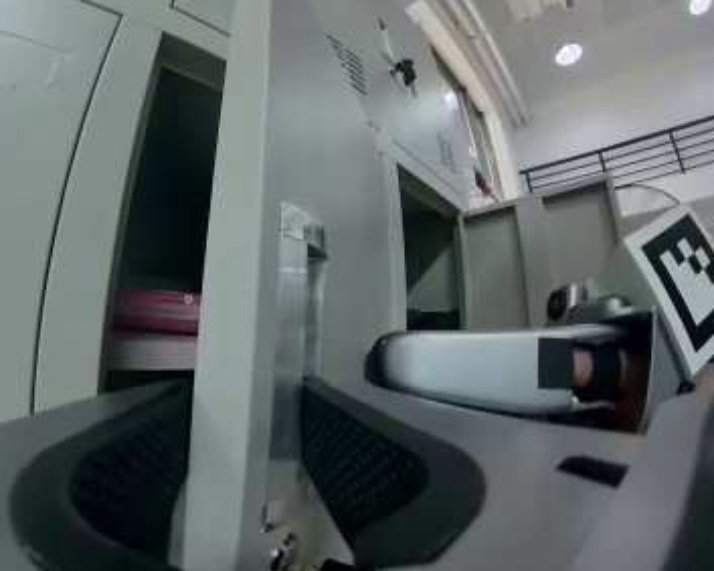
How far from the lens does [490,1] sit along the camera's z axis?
3.559m

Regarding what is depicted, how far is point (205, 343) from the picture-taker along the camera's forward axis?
8.1cm

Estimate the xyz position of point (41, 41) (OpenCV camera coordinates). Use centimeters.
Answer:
(-15.9, -13.1, 7.0)

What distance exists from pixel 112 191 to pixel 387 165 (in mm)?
303

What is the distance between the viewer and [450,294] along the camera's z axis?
599 mm

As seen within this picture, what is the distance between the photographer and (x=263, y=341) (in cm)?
8.5

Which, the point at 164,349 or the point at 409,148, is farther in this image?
the point at 409,148

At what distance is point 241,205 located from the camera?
8.4cm

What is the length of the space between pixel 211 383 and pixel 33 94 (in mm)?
165

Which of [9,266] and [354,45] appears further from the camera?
[354,45]

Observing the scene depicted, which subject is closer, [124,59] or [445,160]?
[124,59]

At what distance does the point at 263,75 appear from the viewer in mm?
85

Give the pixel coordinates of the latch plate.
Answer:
[292,312]

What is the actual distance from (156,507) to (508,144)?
636.9 centimetres

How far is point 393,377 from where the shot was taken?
0.132 metres

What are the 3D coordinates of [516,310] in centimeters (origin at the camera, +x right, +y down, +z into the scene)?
(25.6, 4.5, 51.0)

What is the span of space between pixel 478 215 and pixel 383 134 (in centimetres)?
27.6

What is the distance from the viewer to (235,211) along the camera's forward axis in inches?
3.28
